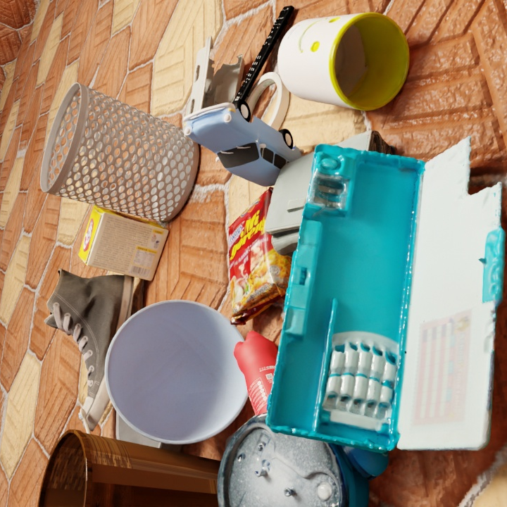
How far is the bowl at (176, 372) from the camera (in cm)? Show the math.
Opposite edges: (176, 299), (176, 445)
Actual span ~ 15.3 cm
Span in pixels = 445 - 299 = 146 px
Focal length ~ 650 px
Distance = focal length * actual span / span in pixels = 650 * 15.3 / 146 = 68.1 cm
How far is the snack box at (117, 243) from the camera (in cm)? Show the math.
Opposite edges: (83, 233), (160, 257)
Actual span ~ 12.0 cm
Span in pixels = sqrt((160 - 83)**2 + (257 - 233)**2) = 81 px
Distance = focal length * actual span / span in pixels = 650 * 12.0 / 81 = 96.3 cm
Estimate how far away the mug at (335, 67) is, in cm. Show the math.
Opposite edges: (276, 62), (409, 62)
Actual span ~ 12.5 cm
Span in pixels = 409 - 276 = 133 px
Distance = focal length * actual span / span in pixels = 650 * 12.5 / 133 = 61.1 cm
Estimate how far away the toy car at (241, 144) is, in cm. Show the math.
Opposite edges: (186, 117), (285, 164)
Actual span ~ 11.0 cm
Span in pixels = sqrt((285 - 186)**2 + (164 - 117)**2) = 110 px
Distance = focal length * actual span / span in pixels = 650 * 11.0 / 110 = 65.0 cm
